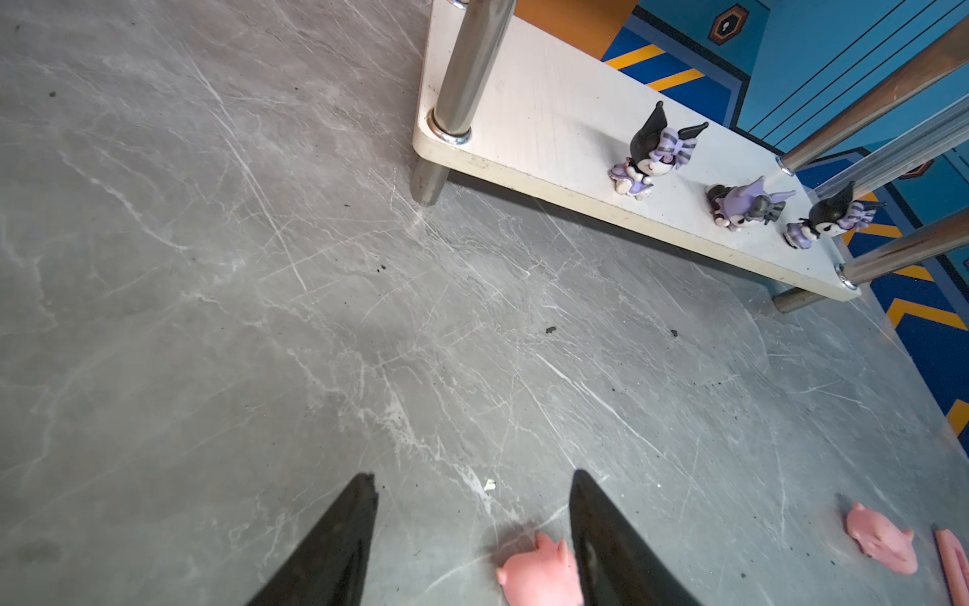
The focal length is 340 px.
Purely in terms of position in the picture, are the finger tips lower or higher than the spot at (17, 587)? higher
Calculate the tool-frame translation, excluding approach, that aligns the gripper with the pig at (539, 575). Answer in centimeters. right: 3.5 centimeters, down: 10.4 centimeters
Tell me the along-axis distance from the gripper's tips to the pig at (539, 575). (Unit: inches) 1.2 inches
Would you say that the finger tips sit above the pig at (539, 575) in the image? yes
